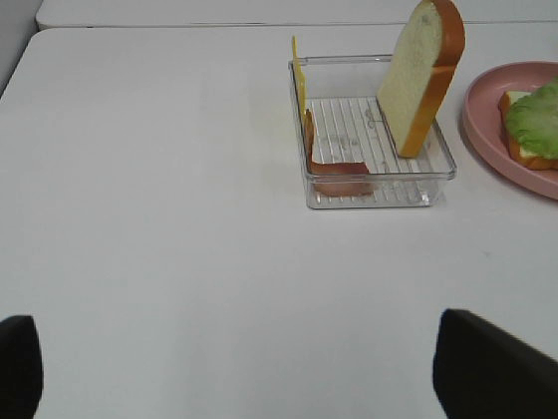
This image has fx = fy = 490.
Which way to the top bread slice at 430,44 from the tool tip, left or right?
I'd say right.
How deep is the top bread slice at 430,44 relative to the fingertips, in the gripper's pointing direction?
Something like 37.0 cm.
Where does the top bread slice at 430,44 lie vertically with respect to the gripper's line of approach, according to the wrist camera?
Looks like 5.9 cm up.
